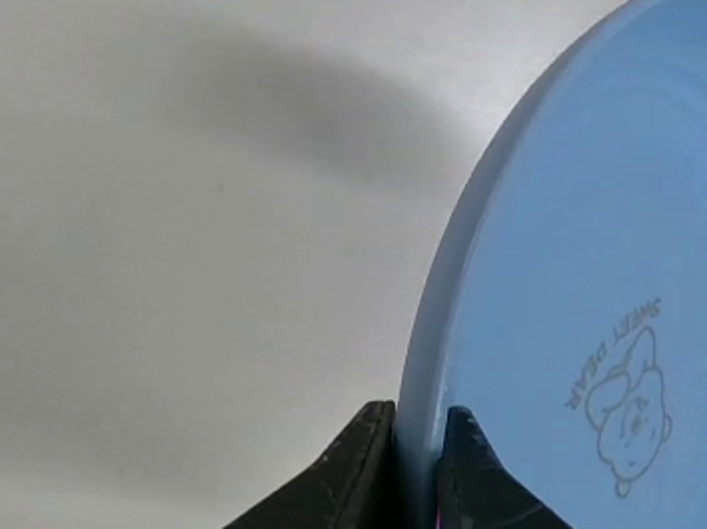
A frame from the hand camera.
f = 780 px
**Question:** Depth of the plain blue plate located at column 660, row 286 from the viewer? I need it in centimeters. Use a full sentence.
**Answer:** Looking through the camera, the plain blue plate located at column 660, row 286 is about 18.7cm away.

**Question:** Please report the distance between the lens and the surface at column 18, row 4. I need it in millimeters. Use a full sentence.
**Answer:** The surface at column 18, row 4 is at a depth of 337mm.

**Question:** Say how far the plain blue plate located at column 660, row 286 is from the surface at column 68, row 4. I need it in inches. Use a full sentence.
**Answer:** As the crow flies, the plain blue plate located at column 660, row 286 to the surface at column 68, row 4 is 10.5in.

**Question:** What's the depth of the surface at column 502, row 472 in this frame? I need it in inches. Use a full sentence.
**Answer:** In camera coordinates, the surface at column 502, row 472 has a depth of 4.0in.

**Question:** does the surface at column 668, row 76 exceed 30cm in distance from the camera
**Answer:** No.

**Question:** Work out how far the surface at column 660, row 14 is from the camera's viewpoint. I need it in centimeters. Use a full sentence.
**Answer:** The surface at column 660, row 14 has a depth from the camera of 15.4cm.

